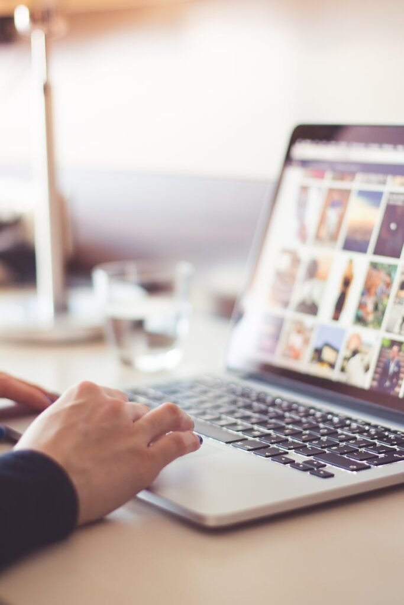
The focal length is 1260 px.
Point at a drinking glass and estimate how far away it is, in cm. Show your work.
Location: (145, 310)
Edges: (133, 260), (160, 370)
Size in pixels = √((160 − 133)² + (370 − 260)²) = 113 px
Actual size ≈ 9.5 cm
Distance from the camera = focal length × actual size / size in pixels = 1260 × 9.5 / 113 = 105.9 cm
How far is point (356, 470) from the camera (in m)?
0.74
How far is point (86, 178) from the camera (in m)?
1.47
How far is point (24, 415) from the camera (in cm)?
86.7
